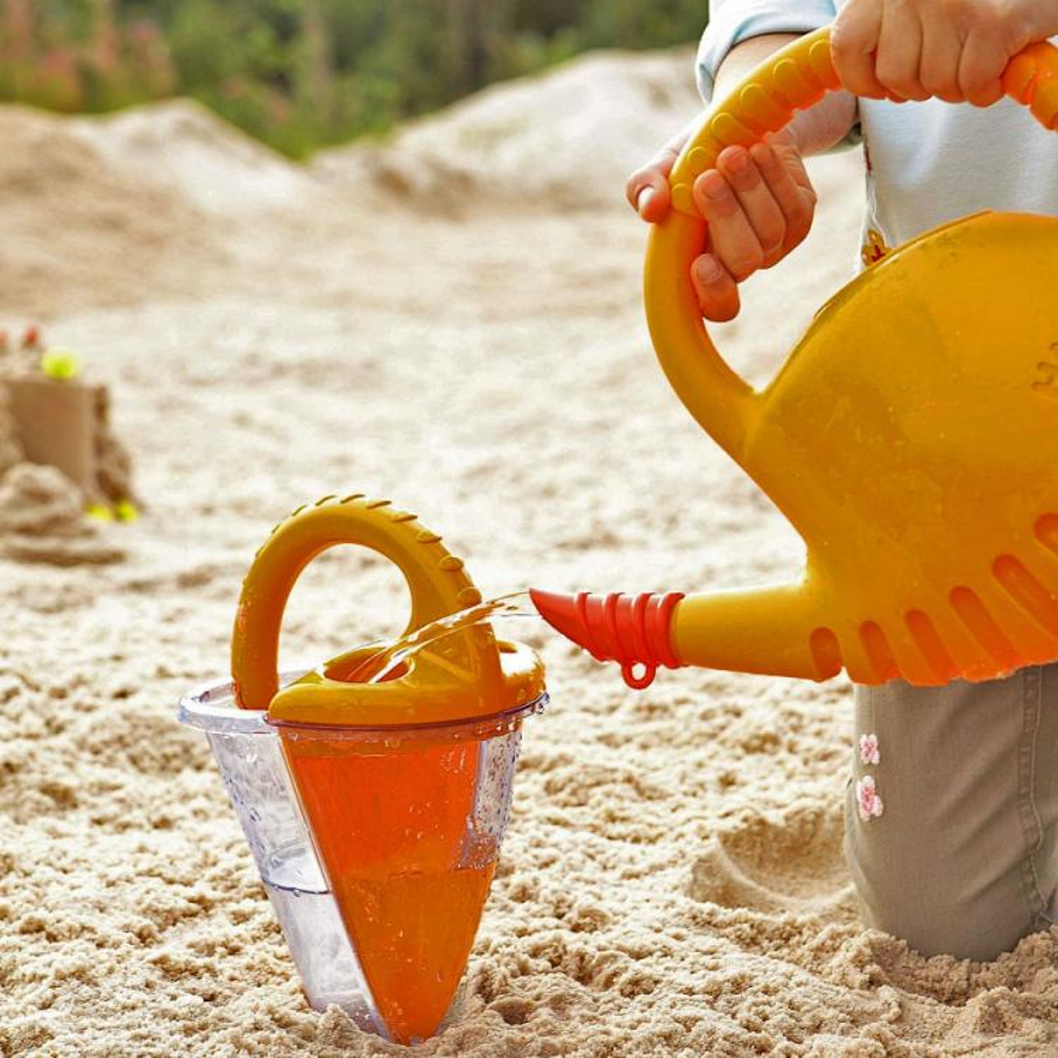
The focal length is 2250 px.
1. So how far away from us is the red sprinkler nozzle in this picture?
90.5 cm.
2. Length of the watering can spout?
11.8 cm.
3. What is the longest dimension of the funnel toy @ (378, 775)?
22.4 cm.
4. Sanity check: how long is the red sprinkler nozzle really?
6.5 cm.
